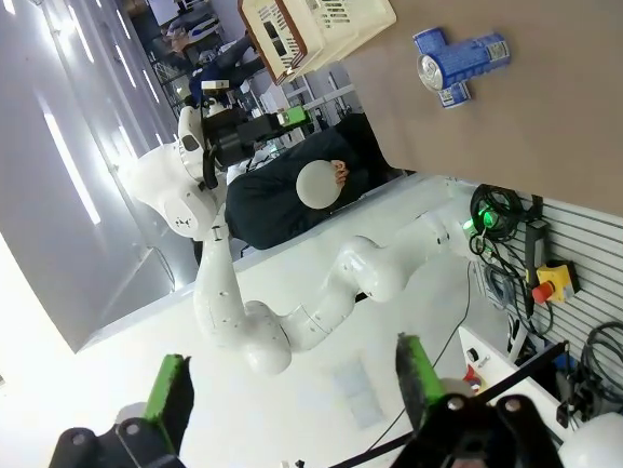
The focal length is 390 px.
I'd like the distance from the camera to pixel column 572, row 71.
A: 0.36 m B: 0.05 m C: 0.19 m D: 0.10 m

A: 0.36 m

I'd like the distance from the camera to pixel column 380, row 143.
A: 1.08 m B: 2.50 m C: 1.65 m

A: 1.08 m

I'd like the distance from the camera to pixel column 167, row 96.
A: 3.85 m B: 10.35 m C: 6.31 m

C: 6.31 m

